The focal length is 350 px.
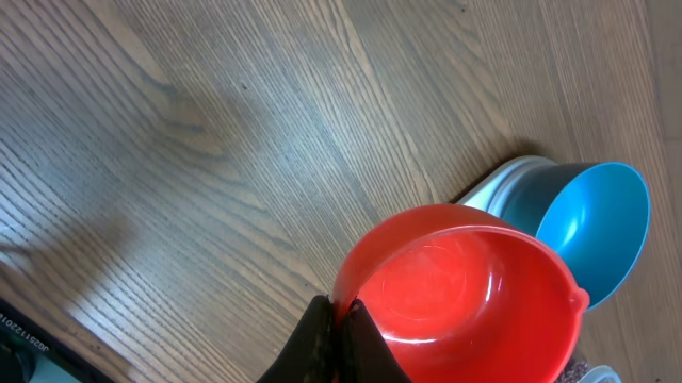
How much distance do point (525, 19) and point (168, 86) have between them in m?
0.372

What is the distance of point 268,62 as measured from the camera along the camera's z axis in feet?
0.972

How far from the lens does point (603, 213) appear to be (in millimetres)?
399

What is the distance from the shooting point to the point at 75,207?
10.71 inches

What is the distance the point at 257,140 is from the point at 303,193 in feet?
0.216

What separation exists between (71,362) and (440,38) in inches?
17.37

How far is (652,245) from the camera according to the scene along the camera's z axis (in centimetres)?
58.0

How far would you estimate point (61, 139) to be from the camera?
25.8 cm

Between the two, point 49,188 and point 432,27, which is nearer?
point 49,188

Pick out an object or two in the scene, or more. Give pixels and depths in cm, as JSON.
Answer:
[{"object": "orange-red measuring scoop", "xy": [458, 287], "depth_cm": 10.8}]

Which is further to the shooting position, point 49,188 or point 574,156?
point 574,156

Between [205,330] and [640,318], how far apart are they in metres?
0.744

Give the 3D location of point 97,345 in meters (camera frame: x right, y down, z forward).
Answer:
(-0.216, 0.136, 0.303)

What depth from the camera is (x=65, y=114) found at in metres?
0.255

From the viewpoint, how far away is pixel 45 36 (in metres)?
0.241

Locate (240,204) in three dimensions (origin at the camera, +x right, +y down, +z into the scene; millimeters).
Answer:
(-93, 12, 318)

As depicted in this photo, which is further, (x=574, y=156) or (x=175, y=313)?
(x=574, y=156)

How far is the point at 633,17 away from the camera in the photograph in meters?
0.437
